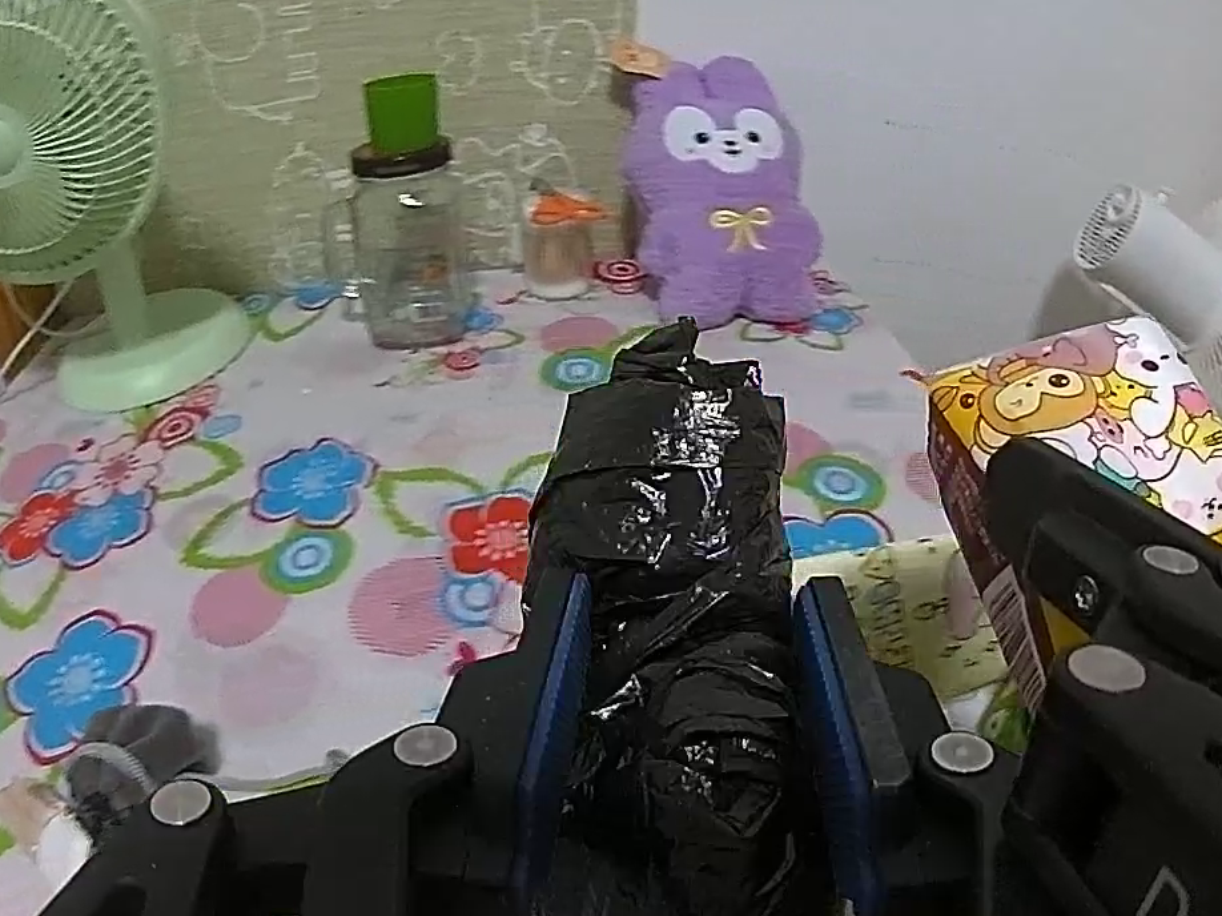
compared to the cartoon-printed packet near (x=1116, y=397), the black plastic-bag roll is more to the left in this shot.
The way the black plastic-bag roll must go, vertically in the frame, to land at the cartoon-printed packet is up.
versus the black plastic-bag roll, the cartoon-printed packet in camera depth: farther
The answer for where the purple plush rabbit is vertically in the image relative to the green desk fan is down.
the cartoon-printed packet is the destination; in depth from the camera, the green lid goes closer
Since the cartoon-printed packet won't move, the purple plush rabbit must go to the right in the image to meet it.
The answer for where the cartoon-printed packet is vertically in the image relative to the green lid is down.
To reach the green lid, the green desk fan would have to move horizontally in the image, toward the right.
